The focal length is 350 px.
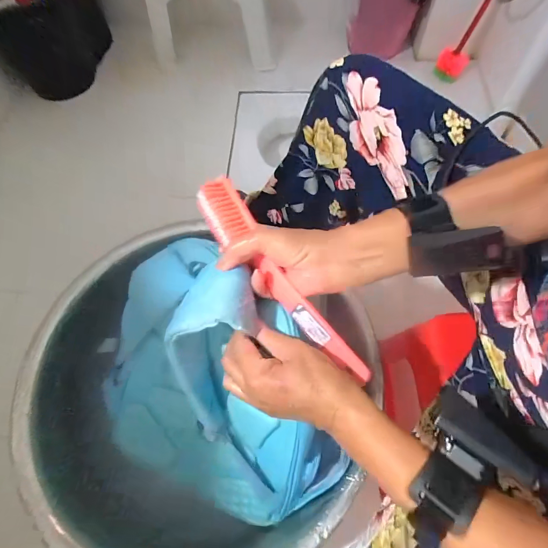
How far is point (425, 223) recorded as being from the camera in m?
0.296

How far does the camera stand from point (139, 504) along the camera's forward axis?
1.678 feet

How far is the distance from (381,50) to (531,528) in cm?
140.5

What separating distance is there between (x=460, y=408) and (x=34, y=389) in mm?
613

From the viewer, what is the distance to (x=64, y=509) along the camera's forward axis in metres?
0.475

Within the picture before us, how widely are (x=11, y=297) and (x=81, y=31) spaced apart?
88.8cm

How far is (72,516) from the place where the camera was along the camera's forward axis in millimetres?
473

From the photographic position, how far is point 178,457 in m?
0.526

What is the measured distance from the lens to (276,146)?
111.0cm

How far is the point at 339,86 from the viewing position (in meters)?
0.439

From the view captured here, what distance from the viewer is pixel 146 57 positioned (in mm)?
1315

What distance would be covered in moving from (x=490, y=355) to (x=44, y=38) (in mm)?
1428

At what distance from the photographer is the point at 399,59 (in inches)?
47.59

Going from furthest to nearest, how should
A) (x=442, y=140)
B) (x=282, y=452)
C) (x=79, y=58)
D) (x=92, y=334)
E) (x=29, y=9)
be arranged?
(x=79, y=58)
(x=29, y=9)
(x=92, y=334)
(x=282, y=452)
(x=442, y=140)

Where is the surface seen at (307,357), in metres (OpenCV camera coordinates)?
(0.027, 0.069, 0.287)

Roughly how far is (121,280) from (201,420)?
314 millimetres

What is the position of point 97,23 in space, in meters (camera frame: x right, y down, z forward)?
(-0.564, -0.800, 1.103)

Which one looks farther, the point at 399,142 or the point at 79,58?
the point at 79,58

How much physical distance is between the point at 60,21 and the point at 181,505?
1327 mm

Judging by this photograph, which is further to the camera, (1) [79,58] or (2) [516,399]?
(1) [79,58]

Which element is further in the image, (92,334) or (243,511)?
(92,334)

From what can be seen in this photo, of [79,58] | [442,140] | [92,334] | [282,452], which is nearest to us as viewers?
[442,140]

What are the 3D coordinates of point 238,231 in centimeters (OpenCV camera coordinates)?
(-3.4, -4.1, 33.6)
